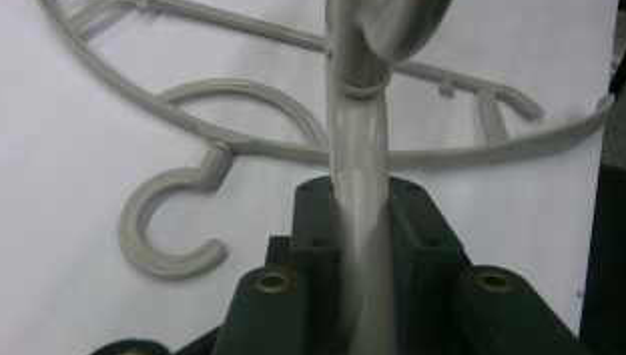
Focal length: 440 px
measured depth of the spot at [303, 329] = 62 mm.
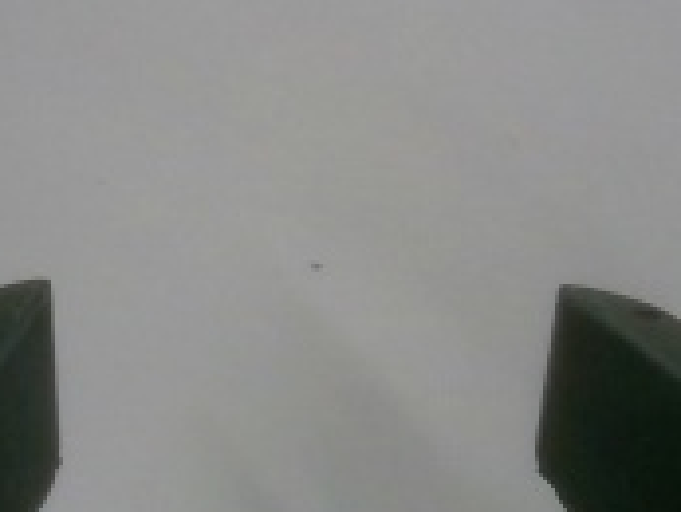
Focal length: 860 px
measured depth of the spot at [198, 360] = 195 mm.
